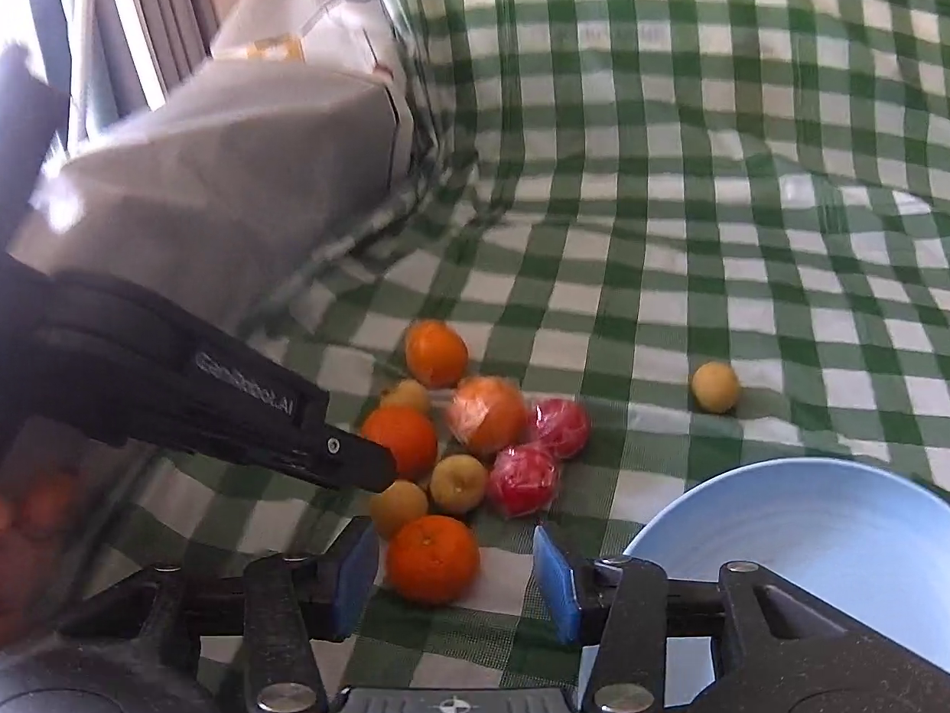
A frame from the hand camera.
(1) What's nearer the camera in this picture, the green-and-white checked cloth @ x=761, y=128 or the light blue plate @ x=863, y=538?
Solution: The light blue plate.
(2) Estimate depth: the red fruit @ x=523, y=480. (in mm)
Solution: 244 millimetres.
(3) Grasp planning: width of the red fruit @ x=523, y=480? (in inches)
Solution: 1.2 inches.
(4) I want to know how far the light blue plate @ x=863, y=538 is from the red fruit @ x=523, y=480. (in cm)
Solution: 16.1 centimetres.
